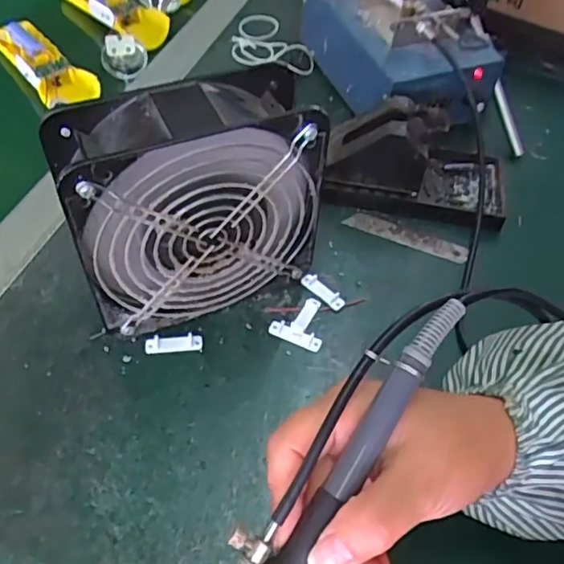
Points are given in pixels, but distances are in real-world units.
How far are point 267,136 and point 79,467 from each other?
0.216 m

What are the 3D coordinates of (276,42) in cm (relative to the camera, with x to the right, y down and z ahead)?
(-0.6, -25.5, 61.7)

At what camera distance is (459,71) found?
493 mm

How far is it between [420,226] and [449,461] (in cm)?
26.2

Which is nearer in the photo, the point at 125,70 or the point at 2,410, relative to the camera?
the point at 2,410

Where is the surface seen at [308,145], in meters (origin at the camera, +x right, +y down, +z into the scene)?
(0.015, -0.078, 0.330)

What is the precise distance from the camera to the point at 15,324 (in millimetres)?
391

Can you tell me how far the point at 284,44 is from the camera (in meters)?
0.610

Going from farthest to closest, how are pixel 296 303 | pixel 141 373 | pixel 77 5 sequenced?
pixel 77 5 → pixel 296 303 → pixel 141 373

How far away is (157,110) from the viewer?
0.302m

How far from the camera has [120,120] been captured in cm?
30.7

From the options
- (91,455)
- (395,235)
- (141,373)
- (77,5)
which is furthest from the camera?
(77,5)

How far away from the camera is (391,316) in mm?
418

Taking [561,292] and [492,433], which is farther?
[561,292]

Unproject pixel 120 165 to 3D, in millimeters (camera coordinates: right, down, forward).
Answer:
(-79, -57, 284)

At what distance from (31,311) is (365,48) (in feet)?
1.174

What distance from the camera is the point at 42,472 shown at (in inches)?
13.06

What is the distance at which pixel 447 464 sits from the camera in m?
0.235

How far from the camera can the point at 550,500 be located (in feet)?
0.906

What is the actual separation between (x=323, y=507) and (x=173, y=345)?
7.38 inches

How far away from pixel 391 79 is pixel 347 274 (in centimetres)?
17.8

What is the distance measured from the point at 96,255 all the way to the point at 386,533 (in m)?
0.204

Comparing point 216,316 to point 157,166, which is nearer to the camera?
point 157,166
